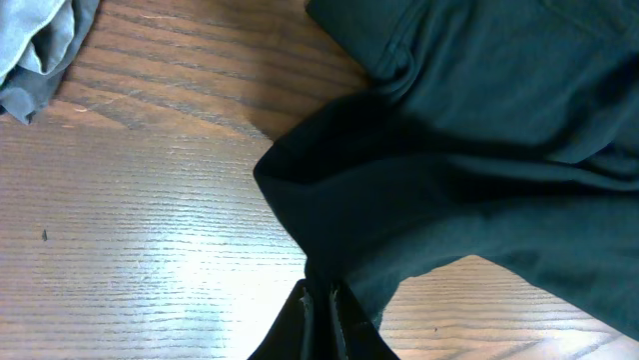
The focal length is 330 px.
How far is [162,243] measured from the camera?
22.0cm

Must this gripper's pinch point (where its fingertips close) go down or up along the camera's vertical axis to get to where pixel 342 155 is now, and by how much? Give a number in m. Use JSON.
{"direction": "up", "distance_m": 0.051}

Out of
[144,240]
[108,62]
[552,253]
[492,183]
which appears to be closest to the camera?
[108,62]

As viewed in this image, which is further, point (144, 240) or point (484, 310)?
point (484, 310)

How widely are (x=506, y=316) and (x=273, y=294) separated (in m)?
0.223

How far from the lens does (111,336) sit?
22.2cm

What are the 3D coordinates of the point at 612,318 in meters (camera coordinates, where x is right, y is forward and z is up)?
(0.289, 0.320, -0.137)

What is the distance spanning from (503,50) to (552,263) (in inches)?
7.64

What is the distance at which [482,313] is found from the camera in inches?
11.66

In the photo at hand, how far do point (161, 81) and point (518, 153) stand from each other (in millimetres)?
276

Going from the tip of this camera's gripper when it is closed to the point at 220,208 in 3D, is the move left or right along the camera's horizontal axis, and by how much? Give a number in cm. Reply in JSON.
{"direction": "left", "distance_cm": 7.0}

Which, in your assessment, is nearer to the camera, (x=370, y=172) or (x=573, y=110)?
(x=370, y=172)

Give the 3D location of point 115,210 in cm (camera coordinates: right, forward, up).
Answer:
(-13.5, 21.0, -2.0)

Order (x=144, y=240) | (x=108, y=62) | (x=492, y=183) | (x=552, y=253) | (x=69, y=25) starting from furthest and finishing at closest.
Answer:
1. (x=552, y=253)
2. (x=492, y=183)
3. (x=144, y=240)
4. (x=108, y=62)
5. (x=69, y=25)

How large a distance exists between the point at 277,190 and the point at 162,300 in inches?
4.42

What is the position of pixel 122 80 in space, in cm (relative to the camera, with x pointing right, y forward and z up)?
(-12.4, 19.9, 6.2)

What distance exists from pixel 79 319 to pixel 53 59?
0.165 m

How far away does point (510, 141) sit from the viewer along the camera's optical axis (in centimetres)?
26.6

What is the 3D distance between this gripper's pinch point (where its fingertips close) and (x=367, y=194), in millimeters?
144

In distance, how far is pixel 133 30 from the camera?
19.5cm

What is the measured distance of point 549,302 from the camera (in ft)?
1.031

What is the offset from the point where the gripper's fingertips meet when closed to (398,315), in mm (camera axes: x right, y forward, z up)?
(66, 180, -81)

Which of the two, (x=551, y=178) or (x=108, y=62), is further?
(x=551, y=178)

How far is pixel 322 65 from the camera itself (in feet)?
0.741

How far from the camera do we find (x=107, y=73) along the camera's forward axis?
0.196 m

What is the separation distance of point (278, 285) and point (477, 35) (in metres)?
0.241

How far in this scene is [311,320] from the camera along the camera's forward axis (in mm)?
77
